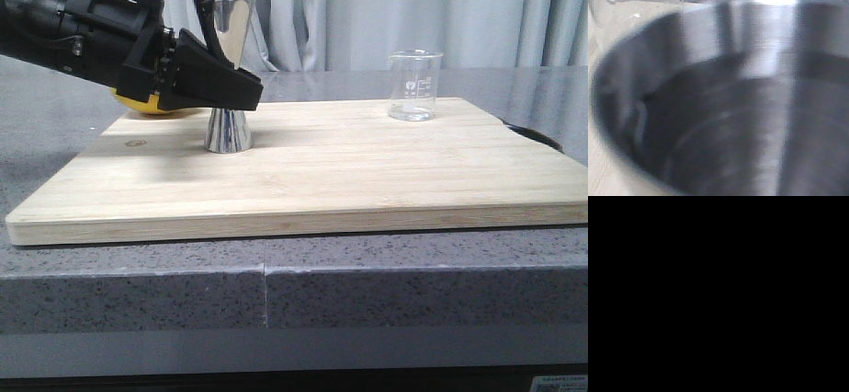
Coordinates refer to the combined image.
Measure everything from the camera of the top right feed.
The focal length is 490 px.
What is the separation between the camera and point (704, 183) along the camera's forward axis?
10.5 cm

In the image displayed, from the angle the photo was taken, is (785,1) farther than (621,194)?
No

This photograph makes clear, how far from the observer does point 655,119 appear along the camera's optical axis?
93mm

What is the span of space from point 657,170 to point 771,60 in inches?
1.24

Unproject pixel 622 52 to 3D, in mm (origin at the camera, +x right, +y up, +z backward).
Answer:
(-15, 7, -83)

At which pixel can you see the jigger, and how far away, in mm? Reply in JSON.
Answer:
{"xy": [791, 113], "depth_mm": 104}

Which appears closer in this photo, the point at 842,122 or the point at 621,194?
the point at 842,122

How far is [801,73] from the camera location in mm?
101

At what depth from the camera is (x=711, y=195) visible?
0.105 metres

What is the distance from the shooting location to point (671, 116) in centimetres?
9.7

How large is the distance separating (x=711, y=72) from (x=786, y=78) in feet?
0.051

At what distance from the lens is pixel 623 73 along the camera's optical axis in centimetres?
8.3

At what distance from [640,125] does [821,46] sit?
0.127ft

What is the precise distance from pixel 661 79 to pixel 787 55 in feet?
0.085

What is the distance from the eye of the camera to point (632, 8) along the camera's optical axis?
230 millimetres

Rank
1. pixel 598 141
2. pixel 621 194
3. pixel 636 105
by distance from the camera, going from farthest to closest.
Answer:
pixel 598 141, pixel 621 194, pixel 636 105

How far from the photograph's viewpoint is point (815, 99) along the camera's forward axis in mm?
101

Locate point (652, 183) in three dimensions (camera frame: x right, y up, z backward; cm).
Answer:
(-0.7, -0.9, -5.5)
